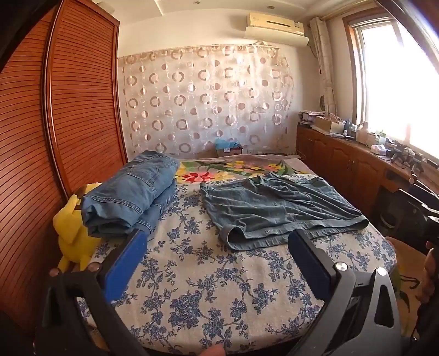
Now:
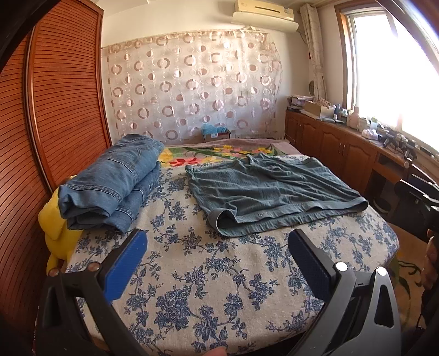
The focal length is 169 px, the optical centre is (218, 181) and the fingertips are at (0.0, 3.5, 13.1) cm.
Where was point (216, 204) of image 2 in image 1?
[227, 221]
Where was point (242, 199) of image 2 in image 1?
[251, 217]
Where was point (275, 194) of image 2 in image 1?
[281, 213]
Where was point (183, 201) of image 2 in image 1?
[197, 217]
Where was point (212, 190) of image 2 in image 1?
[224, 207]
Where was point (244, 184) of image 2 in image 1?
[254, 202]
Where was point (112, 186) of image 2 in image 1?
[133, 200]
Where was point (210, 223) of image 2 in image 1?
[222, 237]
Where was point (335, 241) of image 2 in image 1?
[333, 257]
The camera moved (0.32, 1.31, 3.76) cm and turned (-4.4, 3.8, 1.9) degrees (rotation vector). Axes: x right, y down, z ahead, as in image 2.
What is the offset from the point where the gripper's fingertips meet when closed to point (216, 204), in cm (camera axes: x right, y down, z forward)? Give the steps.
In image 1: (227, 221)
Lens distortion: small
Corrected for the turn = (227, 221) rotated by (4.4, -3.8, -1.9) degrees = (217, 207)
Parallax in y = 207 - 204 = 3 px, too small to triangulate
Depth by eye ~ 33.9 cm
Right of the camera = (x - centre x) * depth / focal length = (216 - 218) * 33.9 / 169 = -0.4 cm
Down from the camera = (y - centre y) * depth / focal length = (204 - 181) * 33.9 / 169 = 4.6 cm
From the fingertips = (right, down, depth) - fingertips = (-0.4, 4.6, 33.9) - (0.0, 3.5, 13.1) = (-0.4, 1.1, 20.8) cm
Between the fingers? no
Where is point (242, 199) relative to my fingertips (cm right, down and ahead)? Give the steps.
In image 1: (251, 217)
Lens distortion: small
Corrected for the turn = (251, 217) rotated by (4.4, -3.8, -1.9) degrees = (240, 202)
Parallax in y = 202 - 199 = 3 px, too small to triangulate
Depth by eye ~ 33.3 cm
Right of the camera ~ 4.9 cm
Down from the camera ~ 3.6 cm
From the fingertips = (right, down, depth) - fingertips = (4.9, 3.6, 33.3) - (0.0, 3.5, 13.1) = (4.9, 0.1, 20.2) cm
Between the fingers? no
